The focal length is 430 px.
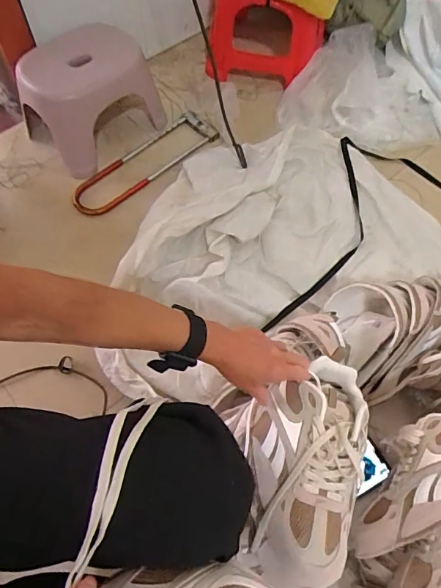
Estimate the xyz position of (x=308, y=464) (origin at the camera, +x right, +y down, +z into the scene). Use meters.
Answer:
(0.101, 0.195, 0.491)

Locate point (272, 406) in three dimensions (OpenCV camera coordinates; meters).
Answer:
(0.065, 0.141, 0.536)

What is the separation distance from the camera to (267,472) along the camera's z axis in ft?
1.699

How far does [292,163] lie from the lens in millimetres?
1050

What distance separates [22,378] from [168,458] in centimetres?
54.4

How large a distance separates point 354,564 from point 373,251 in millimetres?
603

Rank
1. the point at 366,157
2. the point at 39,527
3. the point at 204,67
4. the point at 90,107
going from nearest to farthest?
the point at 39,527 → the point at 90,107 → the point at 366,157 → the point at 204,67

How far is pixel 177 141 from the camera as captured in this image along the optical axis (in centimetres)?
108.8

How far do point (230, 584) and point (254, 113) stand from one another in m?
1.131

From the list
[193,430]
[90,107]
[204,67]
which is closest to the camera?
[193,430]

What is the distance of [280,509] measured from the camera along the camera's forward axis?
48.9cm

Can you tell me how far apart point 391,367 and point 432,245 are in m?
0.424

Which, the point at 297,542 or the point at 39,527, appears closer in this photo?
the point at 297,542

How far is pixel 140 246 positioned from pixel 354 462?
0.520 metres

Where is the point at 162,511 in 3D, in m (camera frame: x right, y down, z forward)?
(-0.046, 0.173, 0.341)

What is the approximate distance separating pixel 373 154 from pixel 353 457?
83.3 cm

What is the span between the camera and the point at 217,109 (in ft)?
3.582

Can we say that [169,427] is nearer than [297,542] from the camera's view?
Yes

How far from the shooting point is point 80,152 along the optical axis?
1002mm

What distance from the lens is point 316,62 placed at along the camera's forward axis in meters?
1.243

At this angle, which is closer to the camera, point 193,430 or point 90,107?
point 193,430

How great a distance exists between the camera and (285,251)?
0.913m

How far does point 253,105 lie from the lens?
1.186 m
